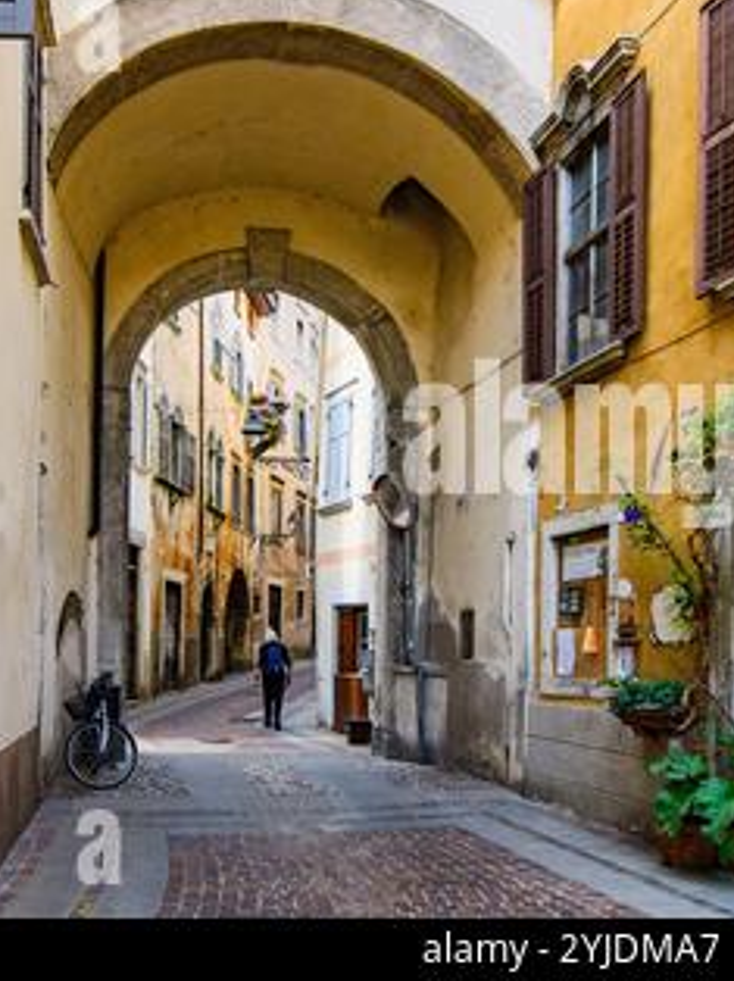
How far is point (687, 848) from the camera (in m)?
9.406
